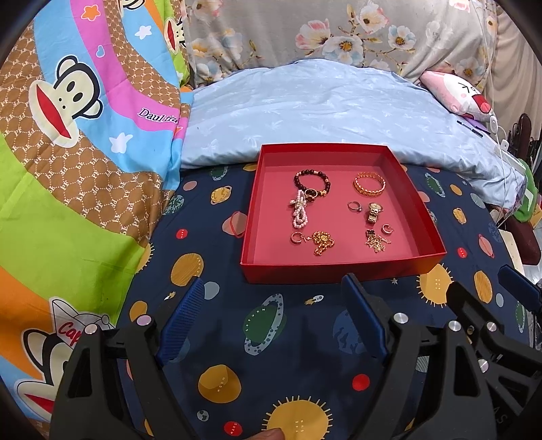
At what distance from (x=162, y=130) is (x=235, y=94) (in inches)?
14.30

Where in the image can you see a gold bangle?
(369, 184)

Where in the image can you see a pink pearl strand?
(299, 213)

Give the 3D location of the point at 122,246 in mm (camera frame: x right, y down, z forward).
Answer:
(-222, 40, 253)

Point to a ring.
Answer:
(353,205)

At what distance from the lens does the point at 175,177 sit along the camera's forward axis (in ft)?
1.266

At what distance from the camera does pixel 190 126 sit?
1.543ft

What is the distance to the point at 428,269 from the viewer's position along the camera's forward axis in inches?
8.14

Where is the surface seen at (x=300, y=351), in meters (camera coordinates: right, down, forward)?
(0.030, 0.135, 0.182)

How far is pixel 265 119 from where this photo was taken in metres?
0.460

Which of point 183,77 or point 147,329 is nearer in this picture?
point 147,329

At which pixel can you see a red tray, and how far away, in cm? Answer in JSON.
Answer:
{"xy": [341, 269], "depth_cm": 20.1}

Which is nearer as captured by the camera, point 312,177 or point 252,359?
point 252,359

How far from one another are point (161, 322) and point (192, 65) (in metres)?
1.082

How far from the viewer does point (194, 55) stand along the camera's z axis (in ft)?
2.467

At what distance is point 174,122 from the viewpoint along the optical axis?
42.9 cm

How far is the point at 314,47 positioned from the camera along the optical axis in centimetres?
76.8

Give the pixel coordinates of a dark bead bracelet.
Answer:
[311, 184]

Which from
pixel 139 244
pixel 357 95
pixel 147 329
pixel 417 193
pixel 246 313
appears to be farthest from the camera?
pixel 357 95

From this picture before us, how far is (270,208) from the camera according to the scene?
31.8 centimetres

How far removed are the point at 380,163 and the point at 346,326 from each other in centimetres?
31.1

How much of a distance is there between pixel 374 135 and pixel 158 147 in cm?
45.5

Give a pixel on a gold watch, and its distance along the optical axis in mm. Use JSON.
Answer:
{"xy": [373, 212], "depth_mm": 276}
